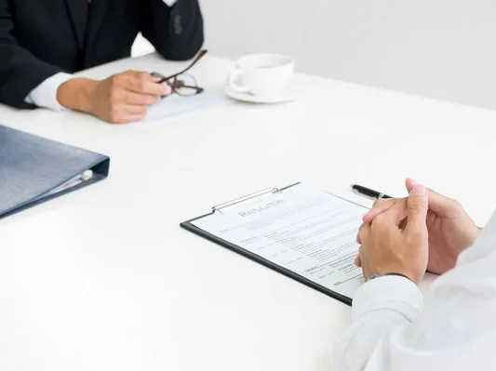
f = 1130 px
how long is the white coffee cup
Give it in meters. Tell me briefly. -> 0.11 m end to end.
Determine the length of the white saucer. Give it in meters. Tell me briefly. -> About 0.13 m, I think.
